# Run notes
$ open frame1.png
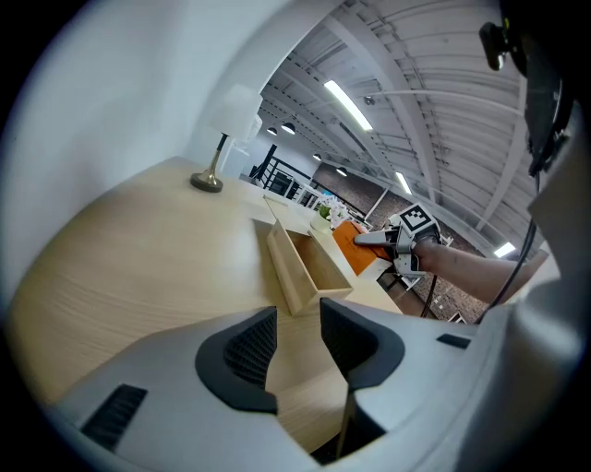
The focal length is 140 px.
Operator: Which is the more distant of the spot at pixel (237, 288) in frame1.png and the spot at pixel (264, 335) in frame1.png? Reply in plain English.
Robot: Of the spot at pixel (237, 288) in frame1.png and the spot at pixel (264, 335) in frame1.png, the one sitting further away is the spot at pixel (237, 288) in frame1.png.
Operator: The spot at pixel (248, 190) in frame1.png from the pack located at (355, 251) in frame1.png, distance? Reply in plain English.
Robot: The direct distance between the spot at pixel (248, 190) in frame1.png and the pack located at (355, 251) in frame1.png works out to 61.5 cm.
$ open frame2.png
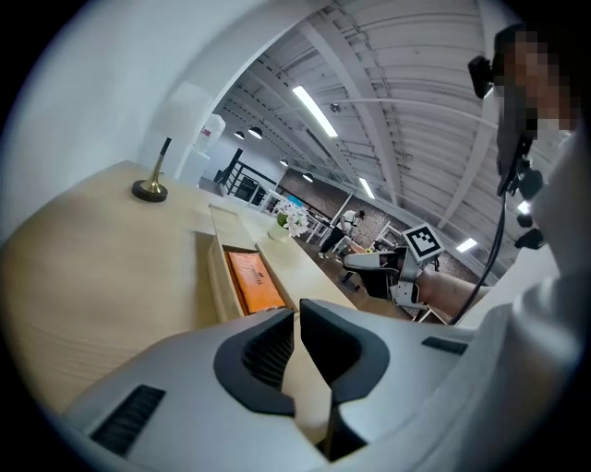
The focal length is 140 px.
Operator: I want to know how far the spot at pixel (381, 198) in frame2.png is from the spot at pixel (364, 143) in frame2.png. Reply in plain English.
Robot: Measured point to point, the spot at pixel (381, 198) in frame2.png and the spot at pixel (364, 143) in frame2.png are 231.6 cm apart.
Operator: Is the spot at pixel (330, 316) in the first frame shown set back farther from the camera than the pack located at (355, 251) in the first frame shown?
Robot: No
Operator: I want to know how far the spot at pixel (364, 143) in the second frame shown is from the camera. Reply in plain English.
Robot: The distance from the camera to the spot at pixel (364, 143) in the second frame shown is 263.7 cm.
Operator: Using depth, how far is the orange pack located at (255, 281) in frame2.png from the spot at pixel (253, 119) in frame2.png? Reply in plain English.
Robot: The Euclidean distance from the orange pack located at (255, 281) in frame2.png to the spot at pixel (253, 119) in frame2.png measures 605.4 cm.
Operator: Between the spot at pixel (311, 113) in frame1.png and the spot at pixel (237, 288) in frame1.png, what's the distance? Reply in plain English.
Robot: The spot at pixel (311, 113) in frame1.png and the spot at pixel (237, 288) in frame1.png are 507.1 cm apart.
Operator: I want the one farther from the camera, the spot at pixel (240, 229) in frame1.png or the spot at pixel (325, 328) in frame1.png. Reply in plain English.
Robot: Comparing the spot at pixel (240, 229) in frame1.png with the spot at pixel (325, 328) in frame1.png, the object at greater depth is the spot at pixel (240, 229) in frame1.png.
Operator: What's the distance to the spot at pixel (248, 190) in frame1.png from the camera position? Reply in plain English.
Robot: Measured from the camera, the spot at pixel (248, 190) in frame1.png is 69.9 cm away.
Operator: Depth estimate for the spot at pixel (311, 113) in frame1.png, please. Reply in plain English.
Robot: The spot at pixel (311, 113) in frame1.png sits 346.0 cm from the camera.
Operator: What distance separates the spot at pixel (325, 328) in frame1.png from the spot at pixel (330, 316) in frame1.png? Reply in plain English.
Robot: In the real scene, the spot at pixel (325, 328) in frame1.png and the spot at pixel (330, 316) in frame1.png are separated by 1.4 cm, point to point.
